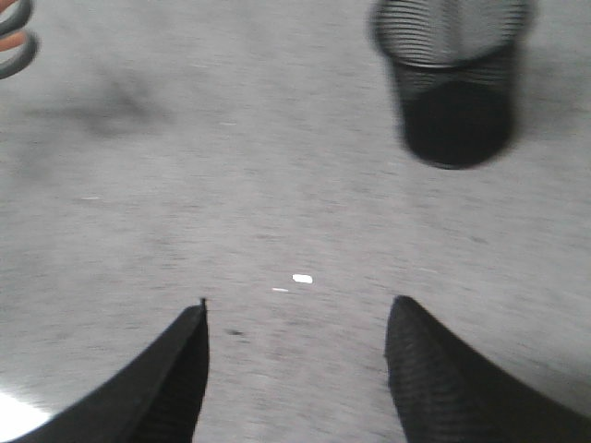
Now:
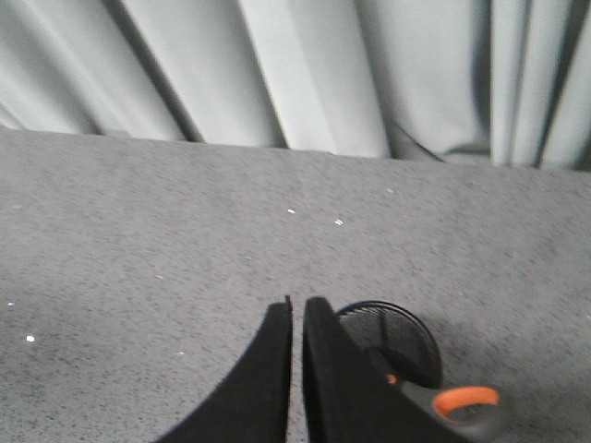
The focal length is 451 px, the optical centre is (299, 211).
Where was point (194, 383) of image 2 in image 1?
[246, 141]
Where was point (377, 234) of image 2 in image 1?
out of view
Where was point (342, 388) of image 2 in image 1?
on the gripper
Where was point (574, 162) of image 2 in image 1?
out of view
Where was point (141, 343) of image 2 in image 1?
[188, 117]
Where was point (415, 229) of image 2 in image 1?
out of view
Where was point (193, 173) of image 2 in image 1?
out of view
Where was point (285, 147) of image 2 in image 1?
out of view
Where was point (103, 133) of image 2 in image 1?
out of view
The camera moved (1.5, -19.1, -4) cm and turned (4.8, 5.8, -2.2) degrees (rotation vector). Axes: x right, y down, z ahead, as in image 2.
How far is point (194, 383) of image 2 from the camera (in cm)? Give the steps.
Same point in image 1: (246, 141)
Lens distortion: small
With the camera's turn undone = (246, 141) rotated by (-4.8, -5.8, 2.2) degrees = (202, 176)
Shift in y = 176 - 383 = -207 px
Pixels from centre = 176 - 211 = -35 px
Depth = (focal length × move down - pixels from centre × move ahead) / shift = (451 × (-19.1) - (-35) × (-4)) / (-207) = (-8614.1 - 140) / (-207) = -8754.1 / (-207) = 42.3 cm
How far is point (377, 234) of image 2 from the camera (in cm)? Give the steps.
Same point in image 1: out of view, so can't triangulate
Depth by eye ≈ 48.3 cm
